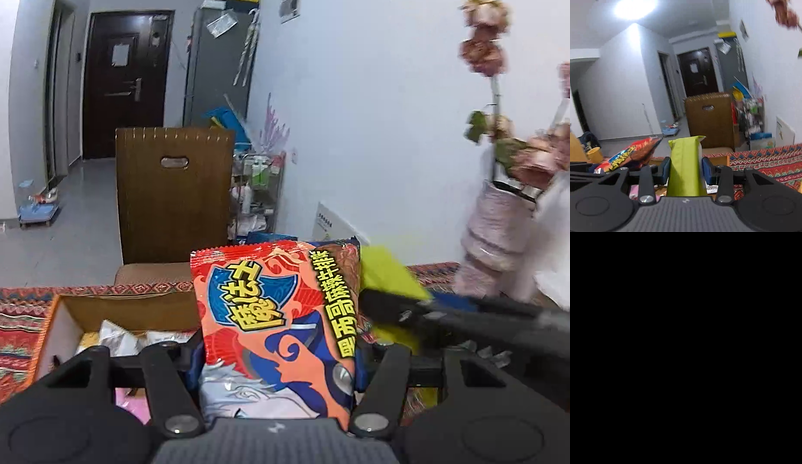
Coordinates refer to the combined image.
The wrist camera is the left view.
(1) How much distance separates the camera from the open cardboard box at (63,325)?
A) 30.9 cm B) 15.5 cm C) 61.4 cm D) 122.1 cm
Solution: A)
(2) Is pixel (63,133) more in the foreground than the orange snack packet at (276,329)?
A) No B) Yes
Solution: A)
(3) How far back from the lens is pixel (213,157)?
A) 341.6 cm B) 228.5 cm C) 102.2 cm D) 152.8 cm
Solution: C)
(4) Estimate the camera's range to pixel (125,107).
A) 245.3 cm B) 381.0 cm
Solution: B)
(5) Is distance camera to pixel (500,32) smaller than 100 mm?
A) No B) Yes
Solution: A)
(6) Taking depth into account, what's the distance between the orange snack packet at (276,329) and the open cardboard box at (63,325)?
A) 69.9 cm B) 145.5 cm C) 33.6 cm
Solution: C)
